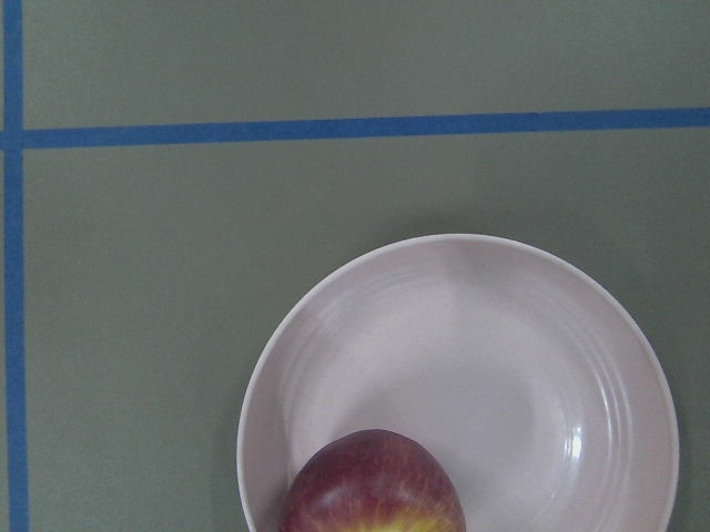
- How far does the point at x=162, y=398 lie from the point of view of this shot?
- About 26.0 centimetres
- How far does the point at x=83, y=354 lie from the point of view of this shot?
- About 26.1 centimetres
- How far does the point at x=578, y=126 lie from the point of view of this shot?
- About 26.0 centimetres
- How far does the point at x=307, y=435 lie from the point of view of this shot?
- About 25.4 centimetres
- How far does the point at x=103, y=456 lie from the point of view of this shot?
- About 26.0 centimetres
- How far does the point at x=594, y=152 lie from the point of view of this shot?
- About 26.0 centimetres
